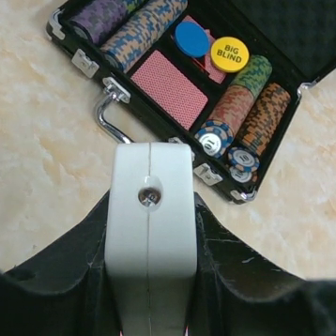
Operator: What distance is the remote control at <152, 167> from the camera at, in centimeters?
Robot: 9.7
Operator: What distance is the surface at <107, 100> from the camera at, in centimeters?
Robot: 43.1
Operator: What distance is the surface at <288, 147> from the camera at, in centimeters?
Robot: 57.9
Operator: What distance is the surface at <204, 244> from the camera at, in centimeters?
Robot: 9.5
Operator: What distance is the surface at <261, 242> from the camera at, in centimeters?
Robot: 50.3
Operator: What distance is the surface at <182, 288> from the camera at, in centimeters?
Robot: 9.4
